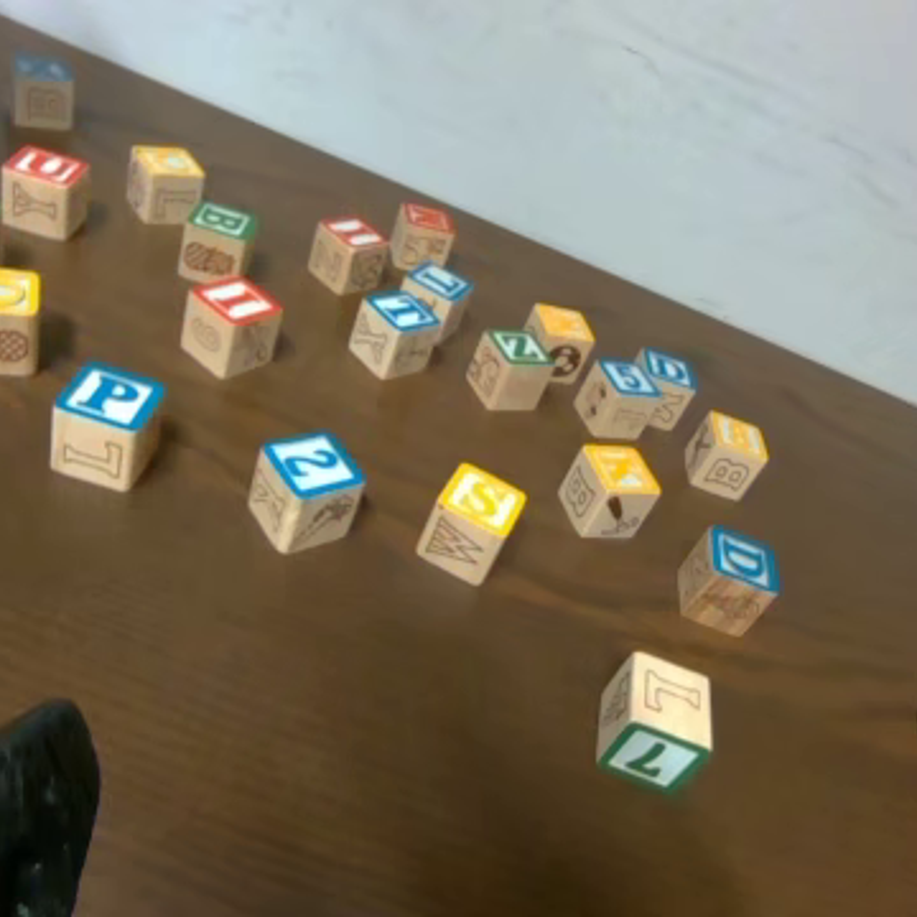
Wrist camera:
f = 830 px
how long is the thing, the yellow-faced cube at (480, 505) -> The maximum extent of the yellow-faced cube at (480, 505) is roughly 4.1 cm.
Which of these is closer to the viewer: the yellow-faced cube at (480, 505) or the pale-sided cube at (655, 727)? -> Weighing the yellow-faced cube at (480, 505) against the pale-sided cube at (655, 727) for camera distance, the nearer is the pale-sided cube.
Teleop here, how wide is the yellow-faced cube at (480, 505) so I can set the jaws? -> The real width of the yellow-faced cube at (480, 505) is roughly 2.8 cm.
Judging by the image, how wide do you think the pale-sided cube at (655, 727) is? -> The pale-sided cube at (655, 727) measures 4.0 cm across.
